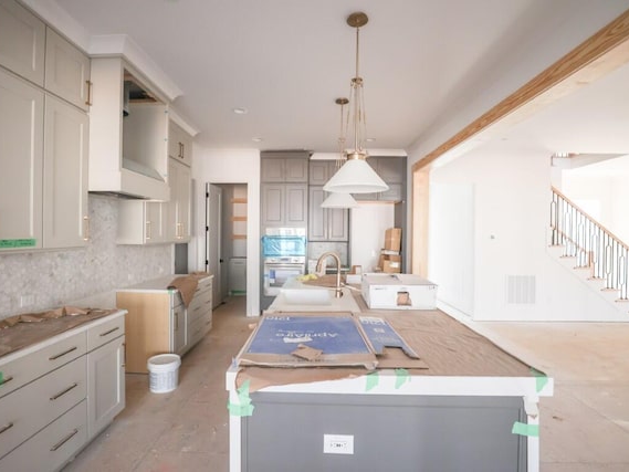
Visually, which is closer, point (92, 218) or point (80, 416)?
point (80, 416)

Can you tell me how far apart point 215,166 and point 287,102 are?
7.93ft

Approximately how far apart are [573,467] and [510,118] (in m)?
2.56

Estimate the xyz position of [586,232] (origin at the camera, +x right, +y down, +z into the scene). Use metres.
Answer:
(5.05, -0.06, 6.00)

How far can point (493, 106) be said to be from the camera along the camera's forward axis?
274 cm

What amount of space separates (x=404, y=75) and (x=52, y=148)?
274cm

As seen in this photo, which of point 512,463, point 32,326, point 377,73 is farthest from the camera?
point 377,73

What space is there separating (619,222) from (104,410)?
10050mm

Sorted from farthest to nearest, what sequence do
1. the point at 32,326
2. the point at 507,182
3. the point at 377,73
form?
the point at 507,182, the point at 377,73, the point at 32,326

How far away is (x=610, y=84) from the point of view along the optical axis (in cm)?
287

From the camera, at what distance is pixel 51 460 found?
5.48 feet

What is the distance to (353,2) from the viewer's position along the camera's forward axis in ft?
6.23

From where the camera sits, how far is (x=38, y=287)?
7.22 feet

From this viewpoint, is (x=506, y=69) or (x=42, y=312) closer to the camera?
(x=42, y=312)

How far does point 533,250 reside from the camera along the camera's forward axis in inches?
208

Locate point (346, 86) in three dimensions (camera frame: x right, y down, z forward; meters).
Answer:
(0.30, -1.41, 2.98)

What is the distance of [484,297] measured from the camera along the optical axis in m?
5.27

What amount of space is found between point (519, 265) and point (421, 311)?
4.17 meters

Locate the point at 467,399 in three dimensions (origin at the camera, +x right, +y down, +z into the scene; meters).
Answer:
(0.53, 0.57, 1.12)

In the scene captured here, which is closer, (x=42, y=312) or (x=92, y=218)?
(x=42, y=312)

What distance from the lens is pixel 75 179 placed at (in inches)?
85.9

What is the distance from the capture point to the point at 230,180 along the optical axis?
17.2 feet

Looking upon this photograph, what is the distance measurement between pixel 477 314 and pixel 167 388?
471 centimetres
